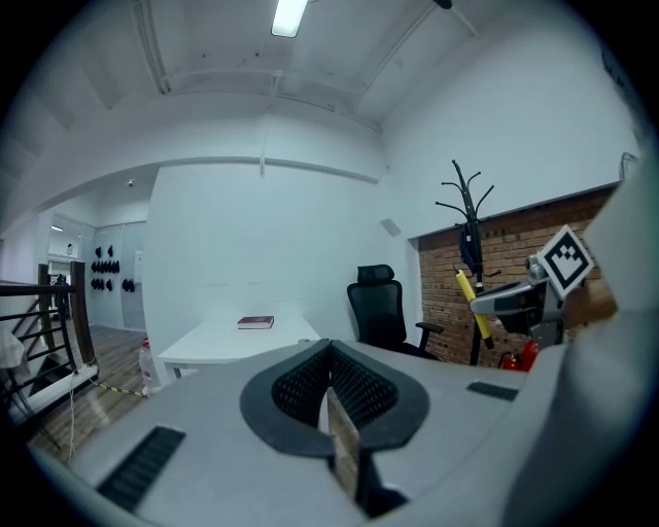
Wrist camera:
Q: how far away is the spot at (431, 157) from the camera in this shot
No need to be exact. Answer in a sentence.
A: I'd estimate 1.2 metres.
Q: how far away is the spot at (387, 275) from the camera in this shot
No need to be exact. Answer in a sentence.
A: I'd estimate 1.4 metres.
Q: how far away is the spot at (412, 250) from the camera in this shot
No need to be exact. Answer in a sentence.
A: I'd estimate 1.6 metres.
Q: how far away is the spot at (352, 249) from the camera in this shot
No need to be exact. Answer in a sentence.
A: I'd estimate 1.5 metres.
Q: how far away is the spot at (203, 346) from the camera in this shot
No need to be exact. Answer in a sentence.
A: I'd estimate 0.6 metres.
